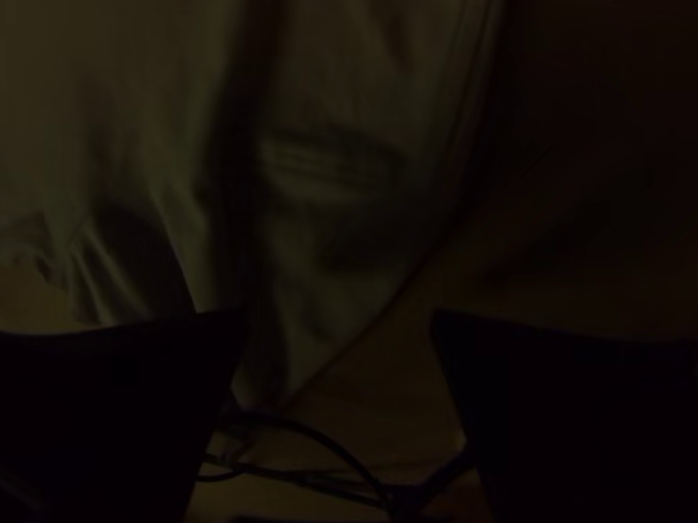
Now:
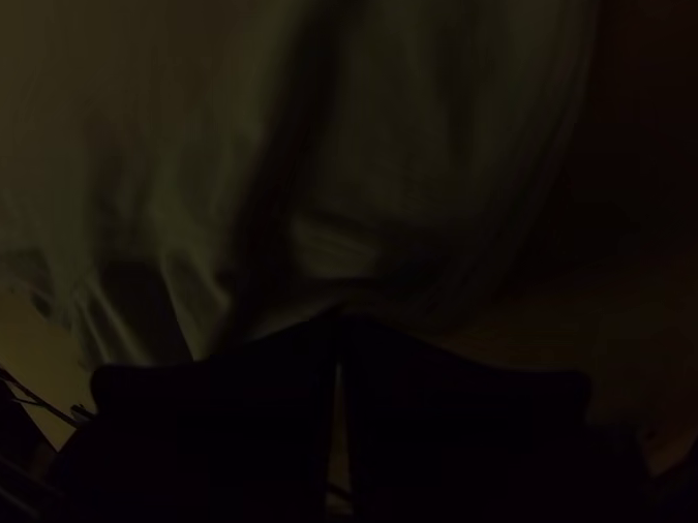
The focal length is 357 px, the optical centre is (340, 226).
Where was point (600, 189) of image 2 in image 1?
[547, 93]
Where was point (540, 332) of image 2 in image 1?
[510, 246]
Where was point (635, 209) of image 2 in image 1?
[589, 113]
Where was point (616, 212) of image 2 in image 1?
[569, 116]
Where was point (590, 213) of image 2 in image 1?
[541, 116]
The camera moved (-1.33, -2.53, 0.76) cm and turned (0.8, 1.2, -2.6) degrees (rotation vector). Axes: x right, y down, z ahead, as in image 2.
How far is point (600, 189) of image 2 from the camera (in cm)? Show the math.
Same point in image 1: (547, 93)
Lens distortion: too large to triangulate
Estimated depth ≈ 8.3 cm
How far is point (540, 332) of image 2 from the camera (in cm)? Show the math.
Same point in image 1: (510, 246)
Lens distortion: too large to triangulate
Estimated depth ≈ 10.4 cm
